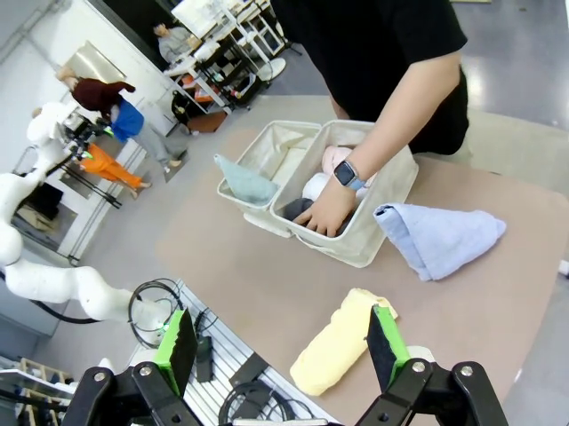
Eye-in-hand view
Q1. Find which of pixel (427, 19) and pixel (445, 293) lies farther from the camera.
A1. pixel (445, 293)

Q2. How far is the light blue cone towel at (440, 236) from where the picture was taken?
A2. 18.9in

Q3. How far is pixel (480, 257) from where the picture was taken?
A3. 20.7in

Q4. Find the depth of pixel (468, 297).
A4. 20.3in

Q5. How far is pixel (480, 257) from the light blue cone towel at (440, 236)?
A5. 5.3in

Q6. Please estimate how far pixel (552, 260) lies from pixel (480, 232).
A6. 6.3in

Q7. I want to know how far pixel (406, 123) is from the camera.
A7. 19.6in

